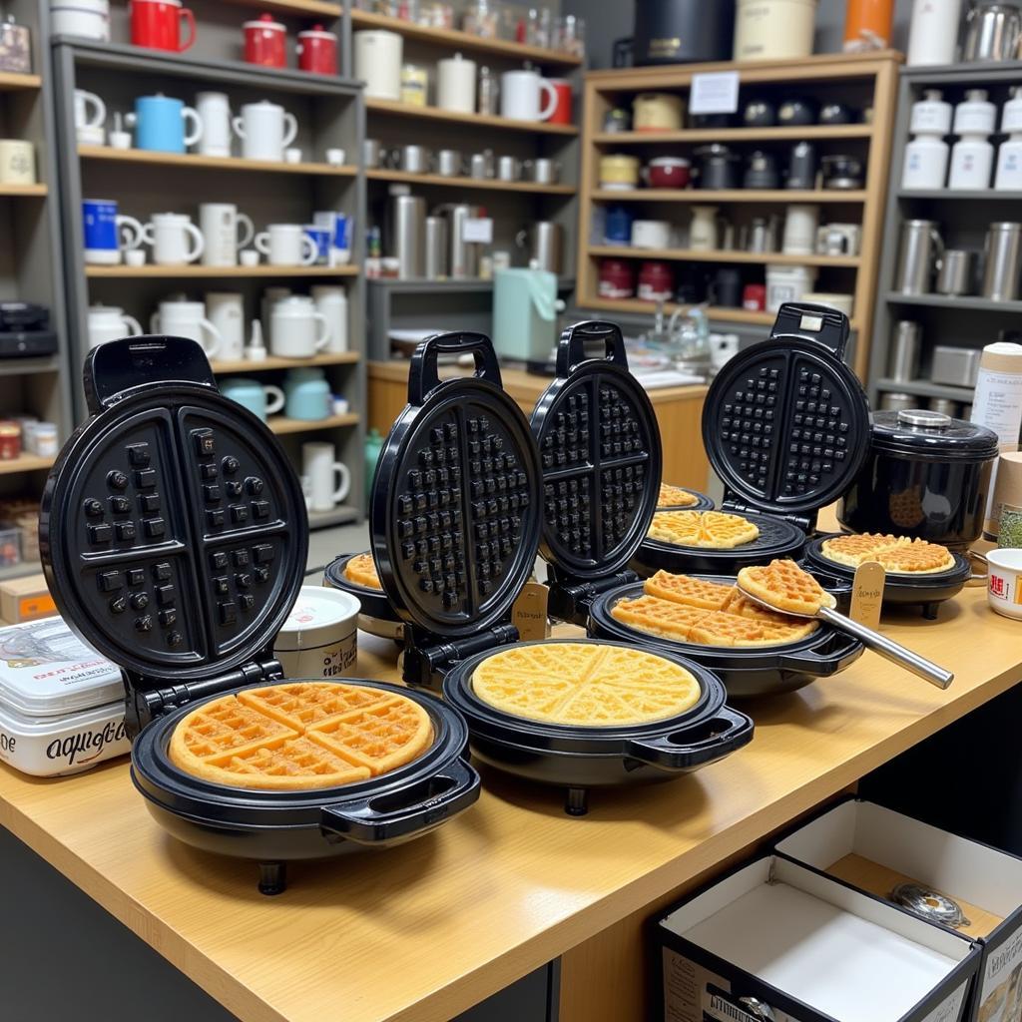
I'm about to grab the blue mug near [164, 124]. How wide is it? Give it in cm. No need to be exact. ~12 centimetres
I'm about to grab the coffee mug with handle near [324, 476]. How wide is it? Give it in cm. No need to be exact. ~8 centimetres
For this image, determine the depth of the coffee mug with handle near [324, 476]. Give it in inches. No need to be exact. ~118 inches
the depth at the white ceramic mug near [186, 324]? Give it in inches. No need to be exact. ~106 inches
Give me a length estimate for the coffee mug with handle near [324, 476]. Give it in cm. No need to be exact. ~12 centimetres
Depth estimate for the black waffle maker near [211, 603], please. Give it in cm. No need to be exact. ~130 centimetres
